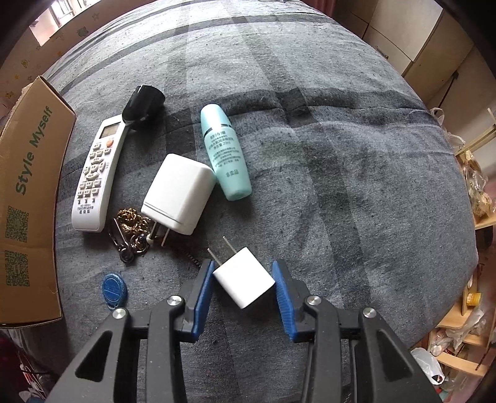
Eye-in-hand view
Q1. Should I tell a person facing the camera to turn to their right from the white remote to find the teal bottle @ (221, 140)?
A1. no

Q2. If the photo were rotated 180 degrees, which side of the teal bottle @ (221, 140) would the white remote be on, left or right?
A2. right

